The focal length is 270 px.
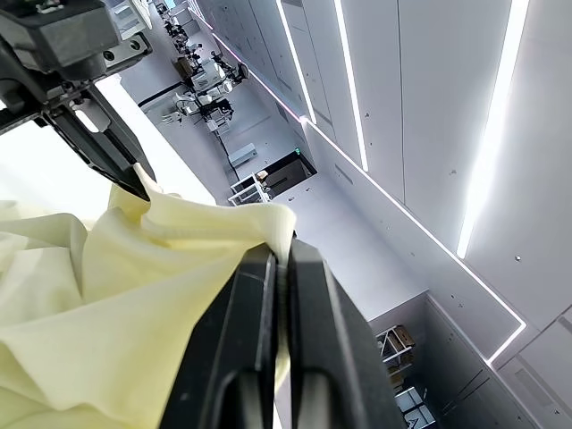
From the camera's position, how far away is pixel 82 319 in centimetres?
14.3

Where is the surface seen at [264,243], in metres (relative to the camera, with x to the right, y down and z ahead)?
(-0.007, 0.004, 0.089)

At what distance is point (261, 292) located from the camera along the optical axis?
67 millimetres

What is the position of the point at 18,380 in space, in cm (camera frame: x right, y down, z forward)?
(-14.4, 8.1, 14.2)

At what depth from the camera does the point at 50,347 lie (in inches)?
5.54

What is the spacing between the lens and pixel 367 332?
2.61 inches

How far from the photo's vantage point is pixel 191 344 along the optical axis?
0.212 ft

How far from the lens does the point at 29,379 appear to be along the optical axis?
14.4cm

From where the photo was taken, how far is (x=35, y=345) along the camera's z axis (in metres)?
0.139

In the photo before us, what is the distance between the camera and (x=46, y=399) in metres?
0.141

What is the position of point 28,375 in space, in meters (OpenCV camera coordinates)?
(-0.137, 0.078, 0.142)

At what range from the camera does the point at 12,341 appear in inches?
5.35
